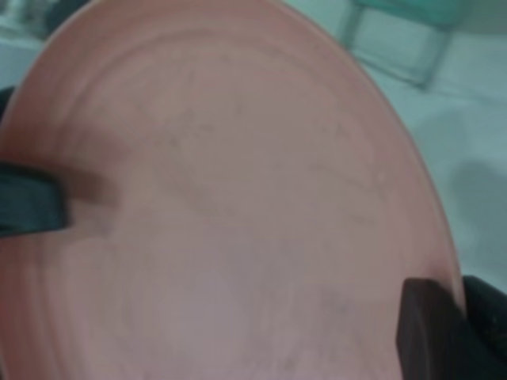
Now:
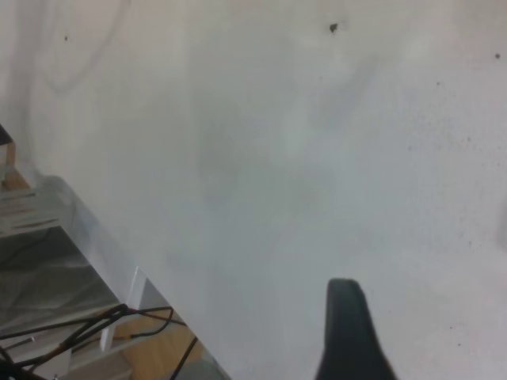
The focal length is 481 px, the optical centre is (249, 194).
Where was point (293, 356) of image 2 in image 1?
out of view
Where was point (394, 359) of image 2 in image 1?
out of view
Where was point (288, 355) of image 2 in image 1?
out of view
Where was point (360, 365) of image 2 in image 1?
on the gripper
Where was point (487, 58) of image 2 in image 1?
out of view
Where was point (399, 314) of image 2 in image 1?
out of view
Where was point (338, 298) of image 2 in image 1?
on the gripper
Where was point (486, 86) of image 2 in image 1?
out of view
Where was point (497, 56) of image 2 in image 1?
out of view
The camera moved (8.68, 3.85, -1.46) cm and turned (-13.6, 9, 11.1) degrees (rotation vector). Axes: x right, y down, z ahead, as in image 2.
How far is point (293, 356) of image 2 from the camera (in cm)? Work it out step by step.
Same point in image 1: out of view, so can't triangulate
Depth by eye ≈ 28.7 cm
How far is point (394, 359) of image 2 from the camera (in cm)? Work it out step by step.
Same point in image 1: out of view, so can't triangulate
Depth by eye ≈ 23.9 cm
